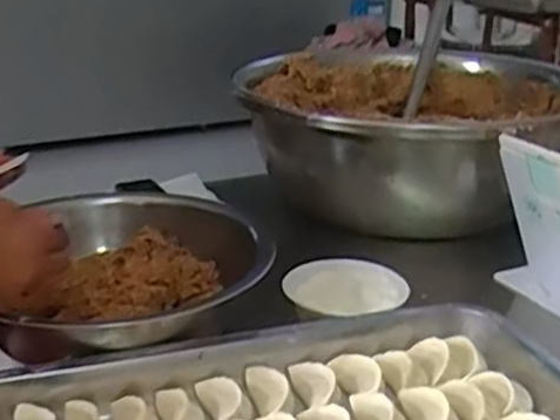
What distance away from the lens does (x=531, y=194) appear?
78.1 centimetres

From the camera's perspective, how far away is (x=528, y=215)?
0.804 metres

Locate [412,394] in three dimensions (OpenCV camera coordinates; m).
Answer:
(0.100, 0.140, 0.588)

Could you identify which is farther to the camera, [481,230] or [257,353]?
[481,230]

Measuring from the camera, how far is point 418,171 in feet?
2.907

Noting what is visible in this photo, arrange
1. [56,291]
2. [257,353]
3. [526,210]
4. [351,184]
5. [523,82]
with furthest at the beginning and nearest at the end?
[523,82] → [351,184] → [526,210] → [56,291] → [257,353]

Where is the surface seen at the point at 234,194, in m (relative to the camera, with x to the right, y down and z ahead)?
(-0.065, -0.023, 1.108)

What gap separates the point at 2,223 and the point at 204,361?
0.605 feet

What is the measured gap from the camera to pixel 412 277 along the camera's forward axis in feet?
3.213

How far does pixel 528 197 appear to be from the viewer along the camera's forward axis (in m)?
0.789

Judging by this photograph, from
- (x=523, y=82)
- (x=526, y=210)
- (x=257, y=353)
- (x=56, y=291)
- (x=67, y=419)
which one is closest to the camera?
(x=67, y=419)

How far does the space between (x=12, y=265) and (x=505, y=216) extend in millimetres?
573

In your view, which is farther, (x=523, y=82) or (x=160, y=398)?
(x=523, y=82)

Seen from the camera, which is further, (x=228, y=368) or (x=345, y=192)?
(x=345, y=192)

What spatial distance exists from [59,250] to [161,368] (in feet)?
0.397

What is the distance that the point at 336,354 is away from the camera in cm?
64.6

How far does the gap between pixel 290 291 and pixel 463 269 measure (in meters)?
0.323

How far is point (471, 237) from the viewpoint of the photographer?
36.82 inches

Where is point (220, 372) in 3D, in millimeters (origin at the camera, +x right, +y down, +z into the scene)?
(-47, 128, 612)

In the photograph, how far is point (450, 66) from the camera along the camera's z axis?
1.168 meters

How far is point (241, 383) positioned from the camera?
606mm

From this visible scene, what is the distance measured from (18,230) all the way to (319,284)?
0.298m

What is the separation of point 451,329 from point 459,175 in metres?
0.259
